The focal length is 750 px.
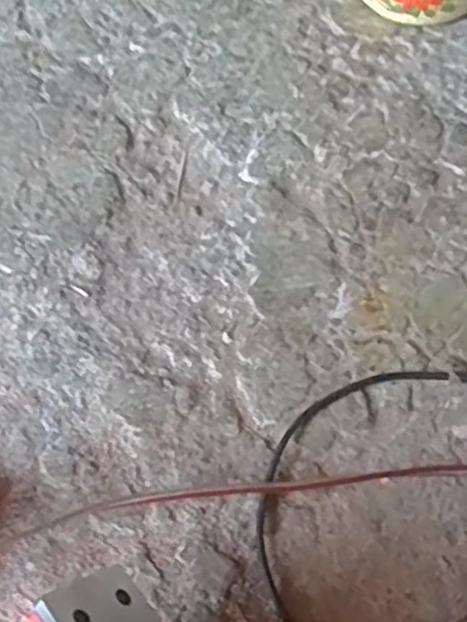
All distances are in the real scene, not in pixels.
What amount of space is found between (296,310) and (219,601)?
10.02 inches

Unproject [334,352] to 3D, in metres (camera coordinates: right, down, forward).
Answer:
(0.085, 0.037, 0.632)

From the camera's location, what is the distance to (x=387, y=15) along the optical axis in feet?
2.614

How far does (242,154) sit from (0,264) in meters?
0.250

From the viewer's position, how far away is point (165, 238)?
2.294ft

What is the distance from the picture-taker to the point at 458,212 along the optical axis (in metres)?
0.690

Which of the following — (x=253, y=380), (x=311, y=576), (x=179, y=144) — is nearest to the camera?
(x=311, y=576)

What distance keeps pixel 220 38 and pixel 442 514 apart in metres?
0.520

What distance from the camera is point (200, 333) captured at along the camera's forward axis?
65.4 cm

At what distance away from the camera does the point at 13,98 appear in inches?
30.22

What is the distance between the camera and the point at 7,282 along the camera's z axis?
2.183 feet

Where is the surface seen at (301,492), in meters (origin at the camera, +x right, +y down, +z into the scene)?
(0.054, 0.145, 0.579)

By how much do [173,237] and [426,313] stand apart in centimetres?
23.7

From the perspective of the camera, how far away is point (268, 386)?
624 mm

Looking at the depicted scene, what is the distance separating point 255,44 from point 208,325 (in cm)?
31.1

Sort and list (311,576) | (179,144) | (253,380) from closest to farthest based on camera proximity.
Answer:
(311,576)
(253,380)
(179,144)

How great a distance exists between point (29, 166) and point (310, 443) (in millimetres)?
376

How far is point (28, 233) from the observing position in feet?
2.274

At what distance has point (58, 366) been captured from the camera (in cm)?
62.8

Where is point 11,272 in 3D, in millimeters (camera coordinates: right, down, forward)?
(-199, -32, 671)

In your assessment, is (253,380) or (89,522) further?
(253,380)
